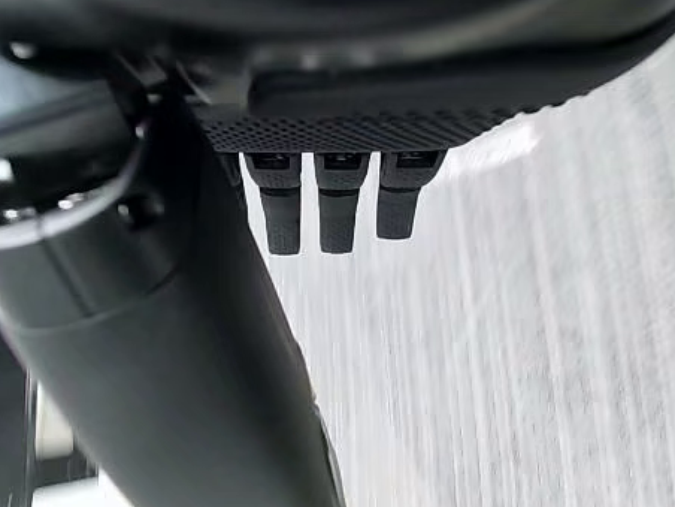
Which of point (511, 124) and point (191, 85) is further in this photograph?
point (511, 124)

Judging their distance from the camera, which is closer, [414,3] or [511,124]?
[414,3]

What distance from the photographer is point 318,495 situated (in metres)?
0.079

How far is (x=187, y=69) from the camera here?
0.171ft

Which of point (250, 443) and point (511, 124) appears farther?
point (511, 124)

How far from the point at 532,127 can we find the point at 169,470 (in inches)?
22.96

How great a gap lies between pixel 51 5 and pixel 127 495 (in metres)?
0.063

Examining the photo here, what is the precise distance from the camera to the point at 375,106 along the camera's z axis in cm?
6.6

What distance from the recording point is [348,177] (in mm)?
133

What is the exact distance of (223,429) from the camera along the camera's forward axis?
61 millimetres

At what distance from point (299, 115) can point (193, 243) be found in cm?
2.8

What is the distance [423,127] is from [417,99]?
0.013m

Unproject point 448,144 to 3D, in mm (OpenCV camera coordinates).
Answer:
(20, -20, 86)

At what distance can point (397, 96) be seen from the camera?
62mm

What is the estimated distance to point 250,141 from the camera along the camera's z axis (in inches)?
3.27

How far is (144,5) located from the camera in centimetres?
4.4

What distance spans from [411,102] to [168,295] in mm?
42

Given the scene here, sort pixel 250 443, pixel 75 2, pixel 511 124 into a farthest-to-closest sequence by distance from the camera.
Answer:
pixel 511 124, pixel 250 443, pixel 75 2

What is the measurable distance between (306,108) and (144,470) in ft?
0.183

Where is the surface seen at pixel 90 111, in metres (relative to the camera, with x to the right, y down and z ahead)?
(-0.026, -0.015, 0.047)

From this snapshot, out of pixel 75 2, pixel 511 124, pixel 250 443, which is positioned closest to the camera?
pixel 75 2

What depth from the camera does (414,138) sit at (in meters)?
0.082

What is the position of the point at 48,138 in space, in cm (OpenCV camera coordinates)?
(-3.1, -1.2, 4.8)
